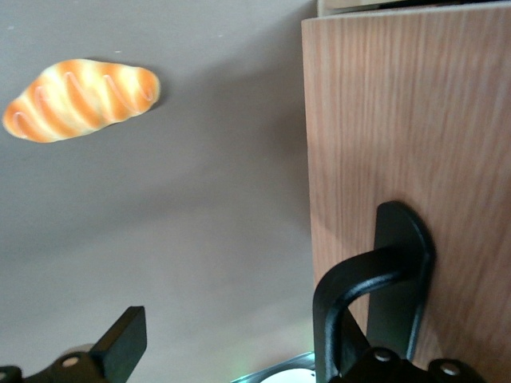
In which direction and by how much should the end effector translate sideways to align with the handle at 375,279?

right by 2.3 inches

